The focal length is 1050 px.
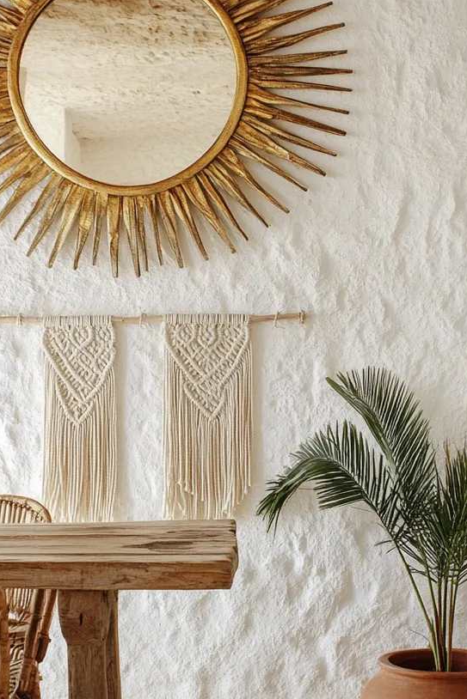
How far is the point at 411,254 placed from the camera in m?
3.04

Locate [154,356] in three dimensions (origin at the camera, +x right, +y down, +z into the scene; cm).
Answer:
(-23, 2, 304)

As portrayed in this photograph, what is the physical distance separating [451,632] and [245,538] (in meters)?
0.64

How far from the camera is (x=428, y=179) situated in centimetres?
305

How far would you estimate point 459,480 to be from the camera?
2.69 metres

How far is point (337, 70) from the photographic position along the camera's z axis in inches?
120

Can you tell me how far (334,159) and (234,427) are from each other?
0.83m

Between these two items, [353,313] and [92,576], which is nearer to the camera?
[92,576]

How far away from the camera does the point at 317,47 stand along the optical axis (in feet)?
10.1

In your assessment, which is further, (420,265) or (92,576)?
(420,265)

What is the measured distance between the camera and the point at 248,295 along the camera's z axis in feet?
10.0

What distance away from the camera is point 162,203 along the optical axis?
306cm

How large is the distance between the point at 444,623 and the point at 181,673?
0.76 meters

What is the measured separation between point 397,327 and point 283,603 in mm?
857

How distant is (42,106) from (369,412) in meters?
1.29

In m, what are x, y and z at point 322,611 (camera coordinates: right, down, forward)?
(0.25, 0.75, 2.95)

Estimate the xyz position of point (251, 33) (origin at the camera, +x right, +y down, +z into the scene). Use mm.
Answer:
(51, -907, 3053)

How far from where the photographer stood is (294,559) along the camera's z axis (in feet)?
9.75

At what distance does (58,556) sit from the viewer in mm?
1945

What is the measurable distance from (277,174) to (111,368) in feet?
2.44
